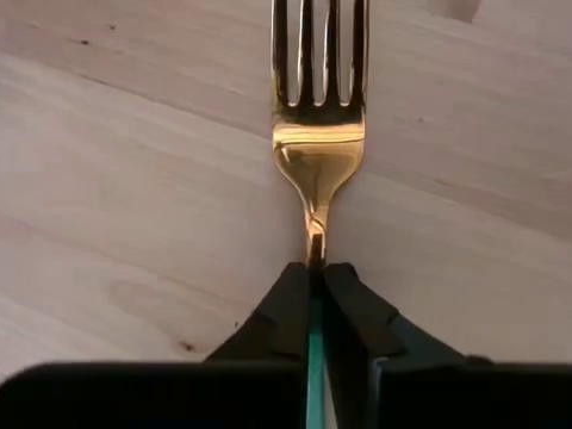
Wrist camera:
How far does the spot at pixel [403, 149] lie from the point of view of this shot? Reply in plain English.
Close to 0.102 m.

If I'm looking through this camera, how far away is the spot at pixel [461, 165]? Reply in plain English.
Somewhere near 0.101 m.

Is the spot at pixel [420, 39] more than 0.06 m from where the picture was taken? (Y/N)
Y.

How far is the spot at pixel [217, 331] from me, looking through this camera? Reply in plain English.
It's roughly 0.109 m from the lens.

Between the spot at pixel [403, 149] and the spot at pixel [455, 58], what's the distance? Reply in plain English.
About 0.027 m.

